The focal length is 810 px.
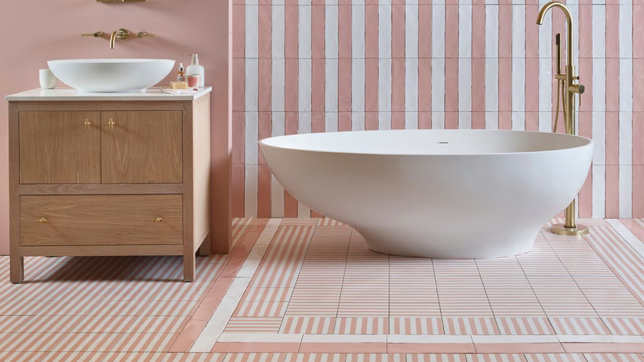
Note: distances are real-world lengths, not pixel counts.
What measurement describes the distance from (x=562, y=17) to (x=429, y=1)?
71 centimetres

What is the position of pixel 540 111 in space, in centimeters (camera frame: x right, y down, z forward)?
(118, -38, 436)

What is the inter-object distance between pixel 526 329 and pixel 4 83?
2.47m

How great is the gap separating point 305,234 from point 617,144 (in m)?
1.77

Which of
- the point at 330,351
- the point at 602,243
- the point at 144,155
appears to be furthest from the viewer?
the point at 602,243

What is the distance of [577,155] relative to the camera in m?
3.33

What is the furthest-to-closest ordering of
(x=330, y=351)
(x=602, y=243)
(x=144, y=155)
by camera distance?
1. (x=602, y=243)
2. (x=144, y=155)
3. (x=330, y=351)

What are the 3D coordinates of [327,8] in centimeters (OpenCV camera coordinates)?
(3, -93, 434)

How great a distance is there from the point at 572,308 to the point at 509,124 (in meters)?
1.75

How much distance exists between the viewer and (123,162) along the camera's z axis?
3184mm

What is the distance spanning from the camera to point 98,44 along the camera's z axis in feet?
11.7

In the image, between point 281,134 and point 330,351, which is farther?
point 281,134

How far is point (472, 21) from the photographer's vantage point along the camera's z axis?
430 centimetres

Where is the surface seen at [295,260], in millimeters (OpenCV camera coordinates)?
(-117, 350, 3557)

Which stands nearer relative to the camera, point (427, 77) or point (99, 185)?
point (99, 185)

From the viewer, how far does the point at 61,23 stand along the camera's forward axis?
3.56 meters

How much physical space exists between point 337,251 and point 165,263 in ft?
2.55

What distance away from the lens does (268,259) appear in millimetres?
3578

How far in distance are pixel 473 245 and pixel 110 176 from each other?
1531mm

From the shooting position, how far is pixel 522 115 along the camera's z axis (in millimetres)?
4359

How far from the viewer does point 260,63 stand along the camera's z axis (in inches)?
173

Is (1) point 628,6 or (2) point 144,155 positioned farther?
(1) point 628,6

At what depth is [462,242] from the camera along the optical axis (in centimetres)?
343
